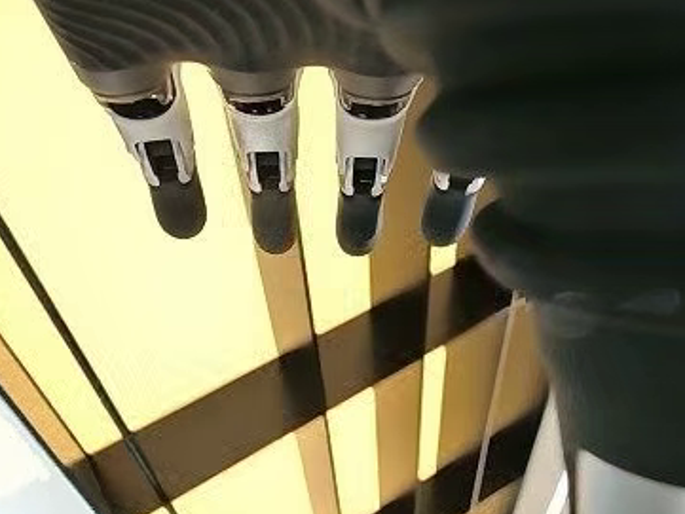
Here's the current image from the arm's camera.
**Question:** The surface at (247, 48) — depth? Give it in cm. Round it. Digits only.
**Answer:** 8

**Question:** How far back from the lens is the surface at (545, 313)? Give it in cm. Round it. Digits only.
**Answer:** 6

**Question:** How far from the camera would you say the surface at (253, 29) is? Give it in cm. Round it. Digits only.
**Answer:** 8

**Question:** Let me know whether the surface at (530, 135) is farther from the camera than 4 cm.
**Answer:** Yes.

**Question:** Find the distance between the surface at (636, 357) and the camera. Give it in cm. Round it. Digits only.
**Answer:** 6

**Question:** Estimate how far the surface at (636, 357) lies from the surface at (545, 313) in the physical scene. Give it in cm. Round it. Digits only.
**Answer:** 1

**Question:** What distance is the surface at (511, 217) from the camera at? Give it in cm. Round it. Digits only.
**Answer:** 6

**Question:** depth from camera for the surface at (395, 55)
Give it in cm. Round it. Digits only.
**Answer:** 7

